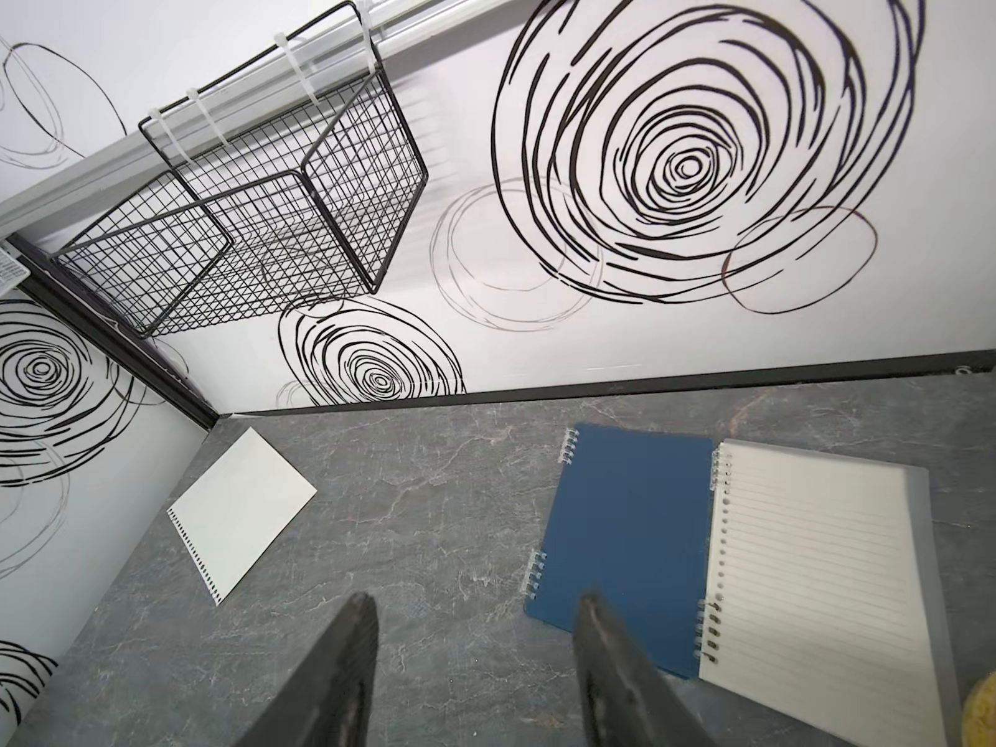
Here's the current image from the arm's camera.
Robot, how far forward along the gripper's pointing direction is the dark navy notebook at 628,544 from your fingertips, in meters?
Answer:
0.240
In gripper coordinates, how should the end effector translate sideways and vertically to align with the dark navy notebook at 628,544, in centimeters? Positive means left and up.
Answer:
-15.0, -24.2
